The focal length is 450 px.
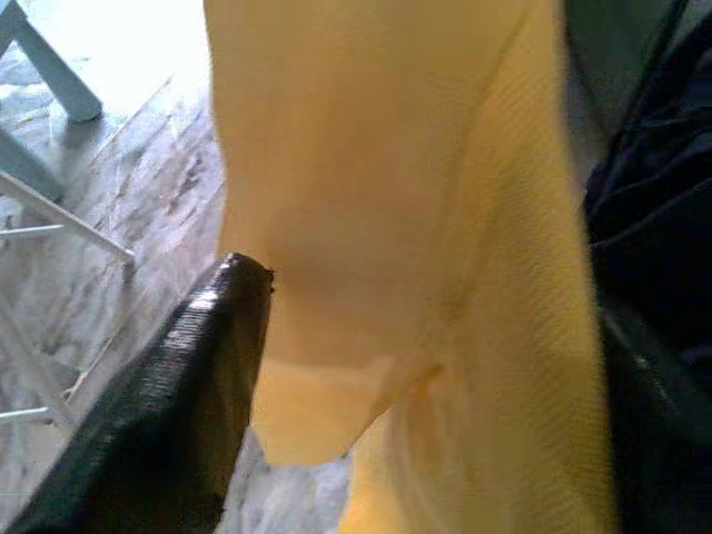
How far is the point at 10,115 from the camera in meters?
1.01

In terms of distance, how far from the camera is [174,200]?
0.92m

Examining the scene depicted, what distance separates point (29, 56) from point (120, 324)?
1.822 feet

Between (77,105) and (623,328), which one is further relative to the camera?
(77,105)

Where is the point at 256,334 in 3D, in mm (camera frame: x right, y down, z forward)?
(-19, 13, 82)

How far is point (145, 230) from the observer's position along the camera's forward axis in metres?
0.89

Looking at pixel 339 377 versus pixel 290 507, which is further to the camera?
pixel 290 507

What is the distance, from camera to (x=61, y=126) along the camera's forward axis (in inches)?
39.41

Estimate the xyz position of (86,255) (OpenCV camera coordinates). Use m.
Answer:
(-0.527, -0.014, 0.865)

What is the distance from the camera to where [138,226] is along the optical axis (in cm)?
89.0

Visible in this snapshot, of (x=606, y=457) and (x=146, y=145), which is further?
(x=146, y=145)

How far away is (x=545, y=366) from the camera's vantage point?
61mm

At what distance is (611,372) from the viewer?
61 mm

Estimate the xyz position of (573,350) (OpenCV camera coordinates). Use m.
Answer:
(0.029, 0.012, 0.060)

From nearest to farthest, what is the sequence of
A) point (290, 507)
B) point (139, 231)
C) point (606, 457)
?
point (606, 457) < point (290, 507) < point (139, 231)

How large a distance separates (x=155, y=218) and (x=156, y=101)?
32.3cm

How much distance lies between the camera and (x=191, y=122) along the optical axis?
3.305 ft

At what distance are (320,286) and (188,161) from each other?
95.7 cm

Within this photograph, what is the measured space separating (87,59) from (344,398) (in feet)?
4.24

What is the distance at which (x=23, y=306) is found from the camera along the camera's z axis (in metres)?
0.82

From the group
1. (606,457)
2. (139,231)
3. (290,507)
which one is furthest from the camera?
(139,231)

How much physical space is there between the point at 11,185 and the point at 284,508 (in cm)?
58.0
